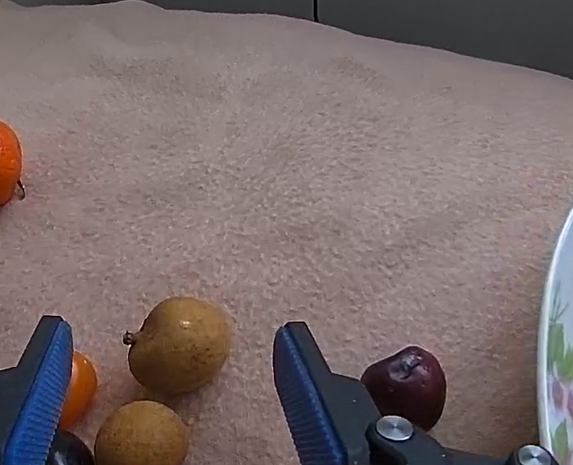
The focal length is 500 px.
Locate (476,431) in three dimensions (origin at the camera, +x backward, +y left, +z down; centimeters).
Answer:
(-13.2, -5.9, 5.7)

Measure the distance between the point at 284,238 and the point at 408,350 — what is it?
6.4 cm

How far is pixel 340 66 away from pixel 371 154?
6.2 cm

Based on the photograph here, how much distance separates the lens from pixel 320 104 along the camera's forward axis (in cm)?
22.0

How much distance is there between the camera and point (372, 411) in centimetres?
8.7

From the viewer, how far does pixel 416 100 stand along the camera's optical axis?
218 millimetres

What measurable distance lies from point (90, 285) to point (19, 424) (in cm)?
10.4

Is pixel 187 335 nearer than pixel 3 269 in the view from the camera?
Yes

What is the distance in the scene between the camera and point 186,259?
0.174m

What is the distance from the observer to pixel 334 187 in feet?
0.622

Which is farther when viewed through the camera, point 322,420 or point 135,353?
point 135,353

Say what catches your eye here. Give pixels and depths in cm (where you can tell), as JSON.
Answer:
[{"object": "brown fruit", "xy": [179, 346], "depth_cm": 13.1}, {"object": "dark red fruit", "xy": [406, 386], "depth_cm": 12.5}, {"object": "flowered plate", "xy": [570, 342], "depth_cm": 11.7}, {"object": "kumquat", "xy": [82, 386]}]

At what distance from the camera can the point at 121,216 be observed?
189 mm

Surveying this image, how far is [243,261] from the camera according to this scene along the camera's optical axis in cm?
17.2

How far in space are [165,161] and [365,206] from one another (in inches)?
3.35

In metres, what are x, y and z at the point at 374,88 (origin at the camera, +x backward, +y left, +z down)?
(-0.224, -0.043, -0.065)

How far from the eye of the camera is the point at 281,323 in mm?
157

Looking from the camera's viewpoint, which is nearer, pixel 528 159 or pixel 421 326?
pixel 421 326
